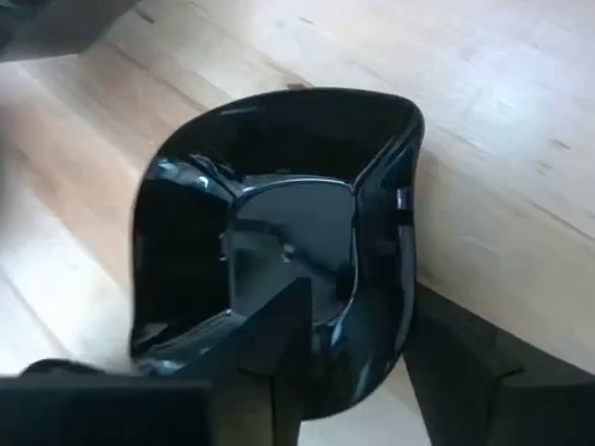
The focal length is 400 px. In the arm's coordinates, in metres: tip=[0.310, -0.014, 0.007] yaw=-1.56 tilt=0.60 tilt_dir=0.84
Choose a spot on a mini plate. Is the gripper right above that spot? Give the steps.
Mini plate: at (279, 247)
Where the gripper would land: (354, 293)
Error right in the picture ≈ -0.013 m
Error up in the picture ≈ 0.012 m
Picture right, in the arm's axes = (cos(yaw), sin(yaw)) = (cos(-1.56), sin(-1.56)) = (0.011, -1.000)
Picture up, in the arm's axes = (-sin(yaw), cos(yaw)) = (1.000, 0.011)
Move = error right × picture right + error up × picture up = -0.013 × (0.011, -1.000) + 0.012 × (1.000, 0.011) = (0.012, 0.013) m
Goal = tip + move = (0.310, -0.014) + (0.012, 0.013) = (0.322, -0.001) m
Length of the move = √(0.012² + 0.013²) = 0.018 m
Lined up (within 0.02 m)? 0.018 < 0.02, so yes
